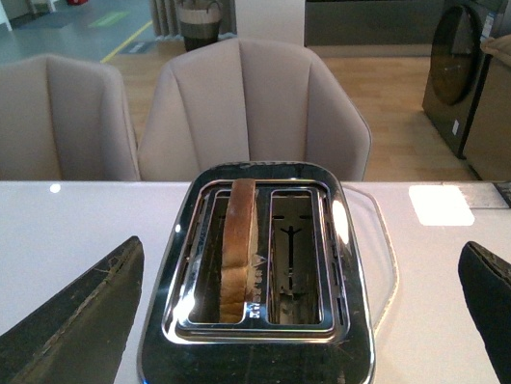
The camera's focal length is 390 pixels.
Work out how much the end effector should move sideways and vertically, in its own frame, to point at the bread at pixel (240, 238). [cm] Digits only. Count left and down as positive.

2.8, 10.7

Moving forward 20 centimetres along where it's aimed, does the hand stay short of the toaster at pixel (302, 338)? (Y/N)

N

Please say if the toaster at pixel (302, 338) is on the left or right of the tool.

right

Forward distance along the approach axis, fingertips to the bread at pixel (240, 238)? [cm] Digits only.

13.0

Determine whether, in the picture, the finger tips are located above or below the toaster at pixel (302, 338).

above

